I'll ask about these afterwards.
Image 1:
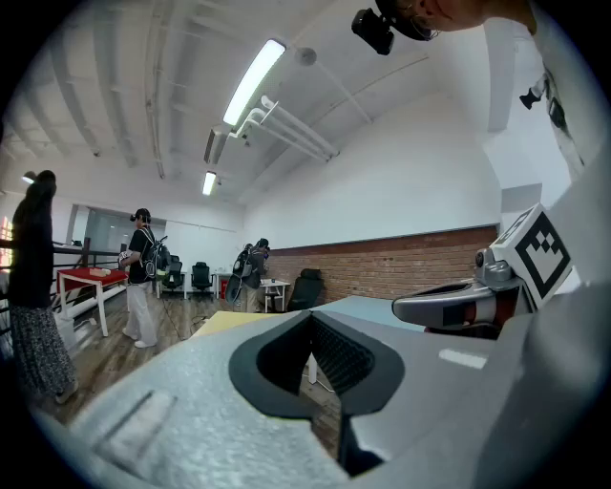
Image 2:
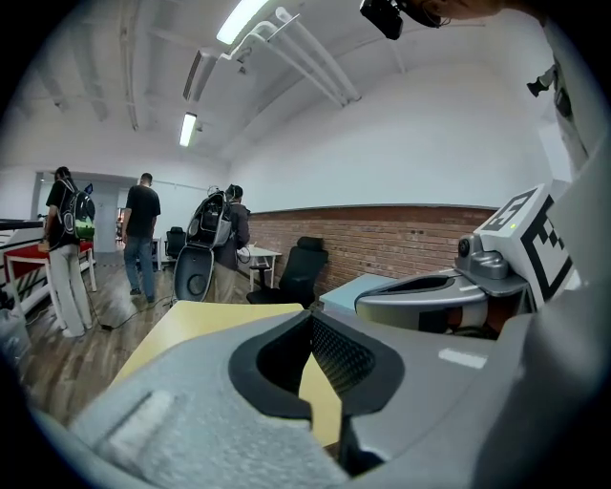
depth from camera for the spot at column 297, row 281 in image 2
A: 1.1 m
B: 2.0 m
A

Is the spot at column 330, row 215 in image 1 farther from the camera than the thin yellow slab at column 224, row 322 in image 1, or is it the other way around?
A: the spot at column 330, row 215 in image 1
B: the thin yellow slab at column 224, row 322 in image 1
A

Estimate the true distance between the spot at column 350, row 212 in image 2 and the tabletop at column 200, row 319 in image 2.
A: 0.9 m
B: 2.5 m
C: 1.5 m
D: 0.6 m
C

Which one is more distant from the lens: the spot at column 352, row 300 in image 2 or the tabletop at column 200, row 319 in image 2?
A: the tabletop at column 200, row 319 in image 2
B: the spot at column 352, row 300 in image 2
B

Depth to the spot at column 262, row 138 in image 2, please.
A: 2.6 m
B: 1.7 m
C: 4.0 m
A

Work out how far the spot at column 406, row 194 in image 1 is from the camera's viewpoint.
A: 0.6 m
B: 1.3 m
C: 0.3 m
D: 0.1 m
B

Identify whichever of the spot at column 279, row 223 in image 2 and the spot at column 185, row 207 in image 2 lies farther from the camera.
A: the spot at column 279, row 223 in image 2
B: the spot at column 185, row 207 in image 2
B

